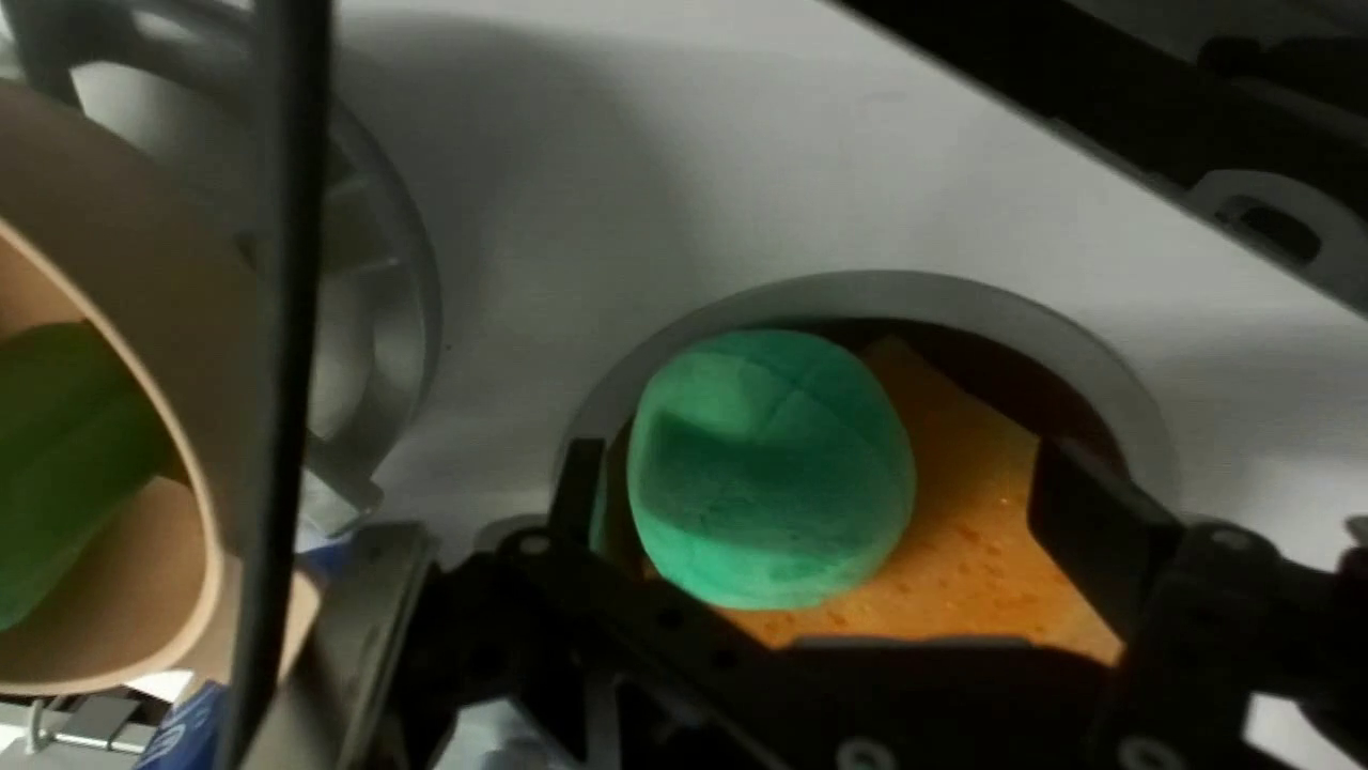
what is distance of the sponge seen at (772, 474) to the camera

16 centimeters

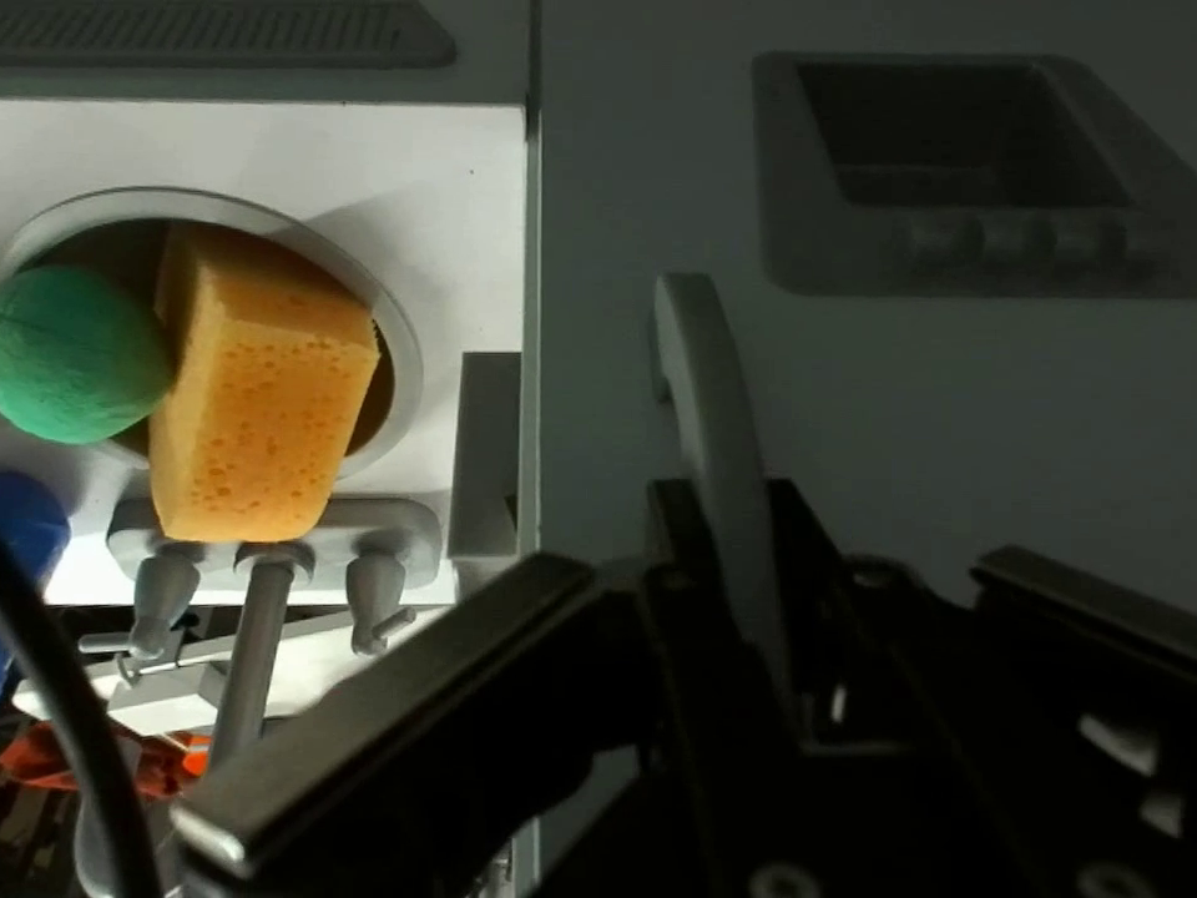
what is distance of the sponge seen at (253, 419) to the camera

33 centimeters

